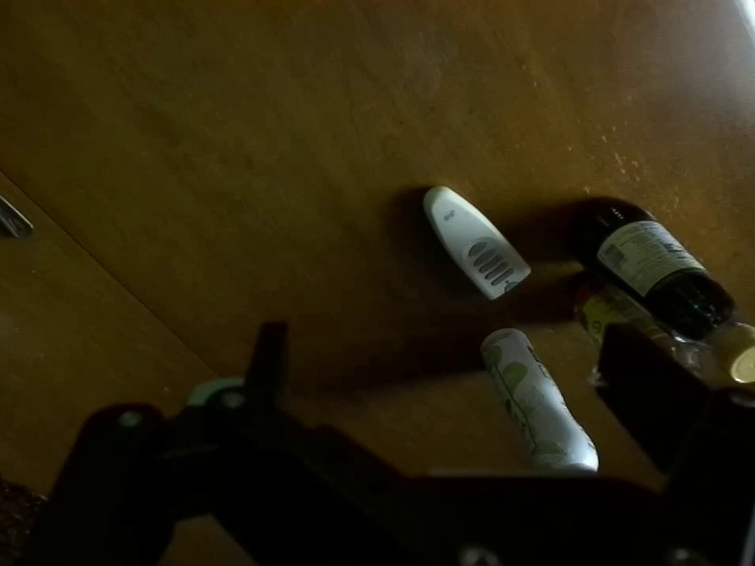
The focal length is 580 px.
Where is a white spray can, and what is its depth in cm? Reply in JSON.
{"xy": [537, 401], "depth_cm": 52.5}
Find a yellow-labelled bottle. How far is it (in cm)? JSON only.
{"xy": [600, 309], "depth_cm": 53.9}
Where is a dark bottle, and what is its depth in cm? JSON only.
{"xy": [651, 263], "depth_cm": 45.3}
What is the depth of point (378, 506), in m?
0.080
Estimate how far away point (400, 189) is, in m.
0.522
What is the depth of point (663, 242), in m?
0.465
